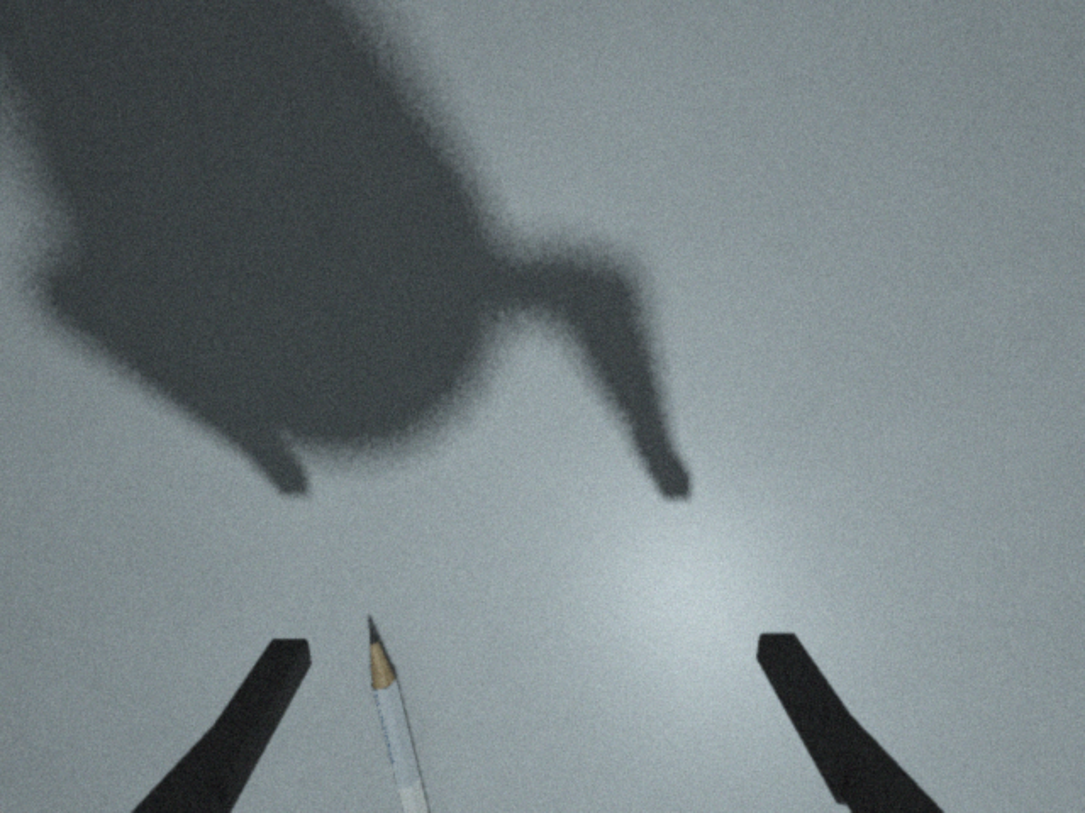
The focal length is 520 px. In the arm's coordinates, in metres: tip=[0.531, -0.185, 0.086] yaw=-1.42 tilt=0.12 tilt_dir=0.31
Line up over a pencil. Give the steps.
Pencil: pixel (395, 730)
Spot straight below the gripper: (537, 563)
Error right in the image ≈ -0.042 m
Error up in the image ≈ -0.048 m
Image right, in the arm's axes = (cos(yaw), sin(yaw)) = (cos(-1.42), sin(-1.42)) = (0.150, -0.989)
Image up, in the arm's axes = (-sin(yaw), cos(yaw)) = (0.989, 0.150)
Move = error right * image right + error up * image up = -0.042 * (0.150, -0.989) + (-0.048) * (0.989, 0.150) = (-0.054, 0.034) m
New position = tip + move = (0.531, -0.185) + (-0.054, 0.034) = (0.477, -0.151) m
Length of the move = sqrt((-0.054)^2 + 0.034^2) = 0.064 m
Already lined up (within 0.02 m)? 0.064 >= 0.02, so no
